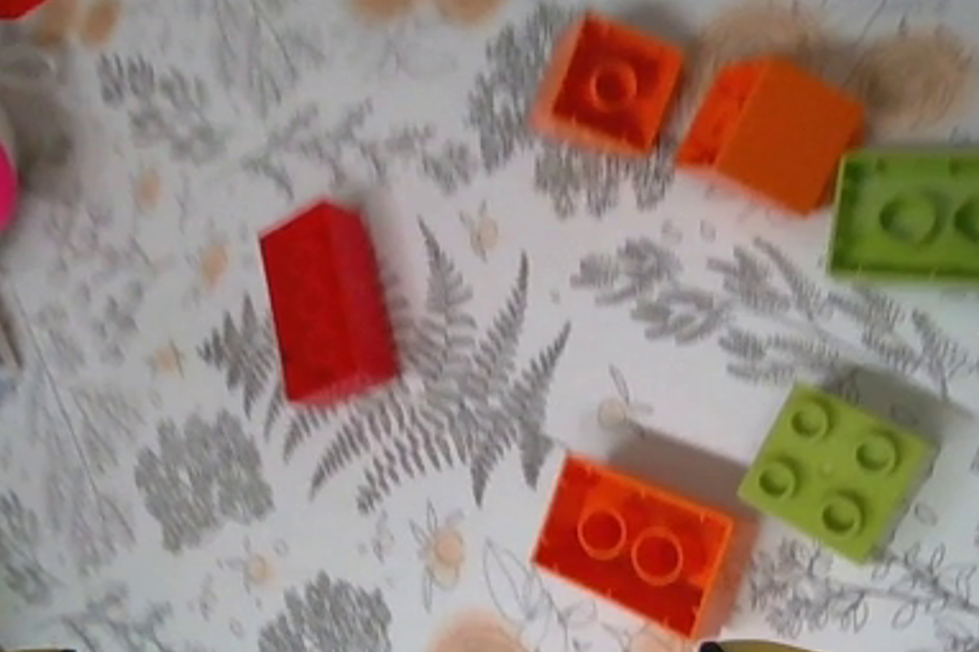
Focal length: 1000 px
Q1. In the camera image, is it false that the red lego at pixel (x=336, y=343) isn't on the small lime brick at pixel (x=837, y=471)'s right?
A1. No

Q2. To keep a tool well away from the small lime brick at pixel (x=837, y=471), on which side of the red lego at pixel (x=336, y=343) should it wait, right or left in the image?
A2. Left

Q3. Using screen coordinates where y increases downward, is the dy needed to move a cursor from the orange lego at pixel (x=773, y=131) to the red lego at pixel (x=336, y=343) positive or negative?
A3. Positive

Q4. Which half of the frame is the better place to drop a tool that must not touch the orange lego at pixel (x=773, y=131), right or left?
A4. Left

